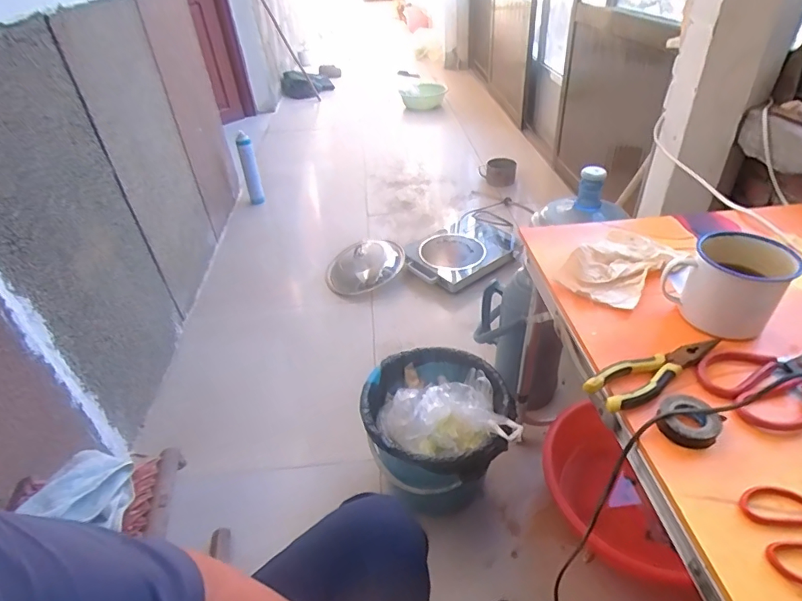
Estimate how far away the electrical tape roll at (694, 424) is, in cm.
48.2
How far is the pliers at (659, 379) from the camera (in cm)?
54.3
